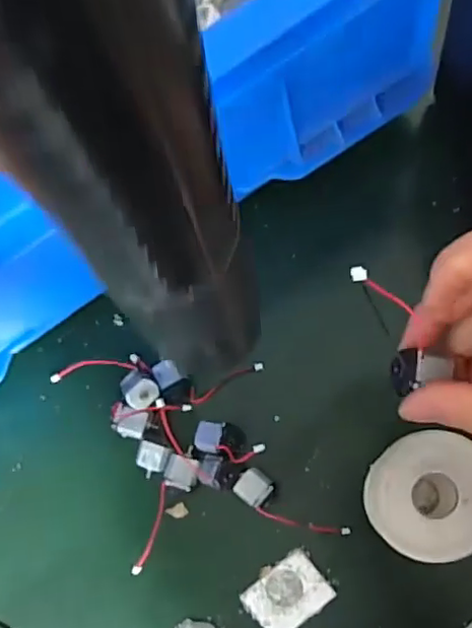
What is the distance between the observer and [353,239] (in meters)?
0.407

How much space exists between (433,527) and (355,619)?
106 millimetres

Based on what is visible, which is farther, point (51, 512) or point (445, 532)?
point (51, 512)

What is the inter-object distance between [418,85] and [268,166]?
0.094 metres

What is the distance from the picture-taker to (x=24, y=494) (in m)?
0.376

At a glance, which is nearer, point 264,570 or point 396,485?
point 396,485

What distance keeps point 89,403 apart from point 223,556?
5.17 inches

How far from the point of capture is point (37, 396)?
1.273 ft

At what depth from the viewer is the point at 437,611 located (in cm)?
35.8

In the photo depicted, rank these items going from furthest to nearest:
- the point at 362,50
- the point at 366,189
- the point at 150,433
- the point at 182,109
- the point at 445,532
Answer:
the point at 366,189, the point at 150,433, the point at 362,50, the point at 445,532, the point at 182,109

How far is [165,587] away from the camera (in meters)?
0.350

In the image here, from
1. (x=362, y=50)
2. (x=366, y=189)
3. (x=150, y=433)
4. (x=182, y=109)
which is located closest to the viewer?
(x=182, y=109)

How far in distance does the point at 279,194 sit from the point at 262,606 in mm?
256

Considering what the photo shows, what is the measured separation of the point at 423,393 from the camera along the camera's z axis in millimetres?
223

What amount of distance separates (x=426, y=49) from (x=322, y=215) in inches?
4.24

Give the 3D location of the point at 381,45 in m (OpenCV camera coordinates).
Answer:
(0.074, -0.130, 0.329)

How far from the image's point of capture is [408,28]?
32.8cm

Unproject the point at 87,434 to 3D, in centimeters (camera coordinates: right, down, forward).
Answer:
(-9.5, 7.9, 39.0)

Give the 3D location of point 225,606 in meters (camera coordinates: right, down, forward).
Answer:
(-0.007, 0.176, 0.339)

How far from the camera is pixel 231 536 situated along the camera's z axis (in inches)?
13.83

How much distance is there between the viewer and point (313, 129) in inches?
13.97

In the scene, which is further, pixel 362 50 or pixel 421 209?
pixel 421 209

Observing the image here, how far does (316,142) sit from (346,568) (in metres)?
0.250
